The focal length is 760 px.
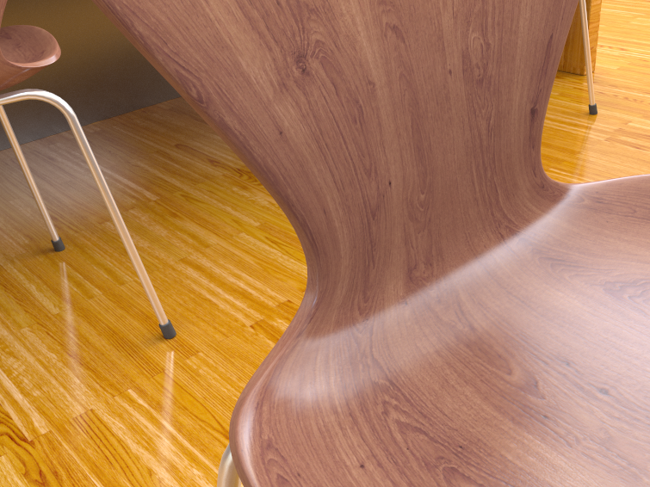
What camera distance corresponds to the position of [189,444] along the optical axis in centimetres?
87

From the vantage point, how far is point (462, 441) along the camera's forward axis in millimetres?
333

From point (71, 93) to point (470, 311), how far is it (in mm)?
1609

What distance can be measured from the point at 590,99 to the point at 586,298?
4.53 ft

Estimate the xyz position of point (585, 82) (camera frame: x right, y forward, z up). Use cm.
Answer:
(65, 190, 40)

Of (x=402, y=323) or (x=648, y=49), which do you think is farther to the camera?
(x=648, y=49)

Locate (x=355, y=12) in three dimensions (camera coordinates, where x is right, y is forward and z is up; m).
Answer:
(0.01, 0.35, 0.11)

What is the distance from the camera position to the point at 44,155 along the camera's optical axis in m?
1.70

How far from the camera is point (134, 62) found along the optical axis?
189 centimetres

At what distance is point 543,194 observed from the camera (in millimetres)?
468

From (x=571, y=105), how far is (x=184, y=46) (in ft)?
5.30

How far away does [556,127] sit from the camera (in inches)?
64.7

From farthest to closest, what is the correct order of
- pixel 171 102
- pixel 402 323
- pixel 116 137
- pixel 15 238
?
pixel 171 102 → pixel 116 137 → pixel 15 238 → pixel 402 323

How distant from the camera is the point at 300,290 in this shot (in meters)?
1.14

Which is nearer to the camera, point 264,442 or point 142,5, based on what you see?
point 142,5

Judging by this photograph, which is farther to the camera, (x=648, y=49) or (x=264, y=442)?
(x=648, y=49)

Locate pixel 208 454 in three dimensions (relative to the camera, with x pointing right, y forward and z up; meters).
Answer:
(-0.13, 0.85, -0.23)

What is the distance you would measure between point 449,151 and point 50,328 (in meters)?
0.84

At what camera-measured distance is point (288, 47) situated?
0.33 m

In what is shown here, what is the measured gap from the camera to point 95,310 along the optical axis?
1126 mm

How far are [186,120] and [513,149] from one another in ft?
4.88

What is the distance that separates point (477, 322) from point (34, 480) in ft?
2.05

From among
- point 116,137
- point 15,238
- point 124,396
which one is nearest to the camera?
point 124,396
